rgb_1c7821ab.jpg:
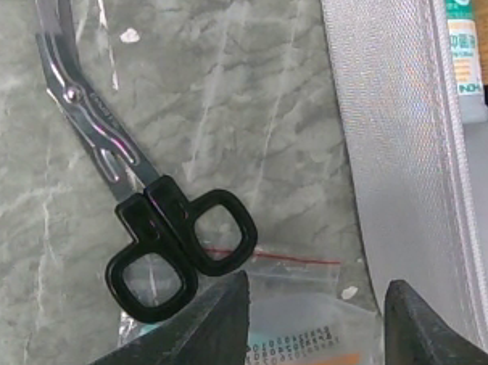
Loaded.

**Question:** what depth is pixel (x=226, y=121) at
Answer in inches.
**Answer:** 10.6 in

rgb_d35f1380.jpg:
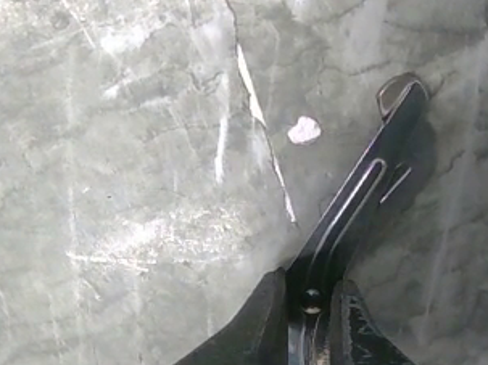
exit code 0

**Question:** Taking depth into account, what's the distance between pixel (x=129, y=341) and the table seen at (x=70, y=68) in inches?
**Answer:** 2.7 in

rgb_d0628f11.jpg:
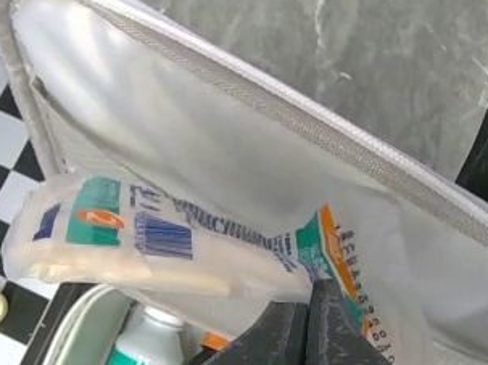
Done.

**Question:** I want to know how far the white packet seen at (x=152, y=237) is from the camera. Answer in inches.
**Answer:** 5.3 in

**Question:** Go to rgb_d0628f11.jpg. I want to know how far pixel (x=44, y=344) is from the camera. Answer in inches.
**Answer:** 18.1 in

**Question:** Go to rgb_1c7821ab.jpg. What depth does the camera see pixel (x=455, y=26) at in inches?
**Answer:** 9.5 in

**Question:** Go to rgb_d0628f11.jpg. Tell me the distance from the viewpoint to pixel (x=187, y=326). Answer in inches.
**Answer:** 17.2 in

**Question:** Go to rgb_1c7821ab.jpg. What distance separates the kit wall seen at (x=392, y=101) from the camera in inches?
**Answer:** 9.1 in

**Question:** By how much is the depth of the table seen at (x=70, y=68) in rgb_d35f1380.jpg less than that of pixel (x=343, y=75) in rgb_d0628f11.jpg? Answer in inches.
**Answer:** 13.3 in

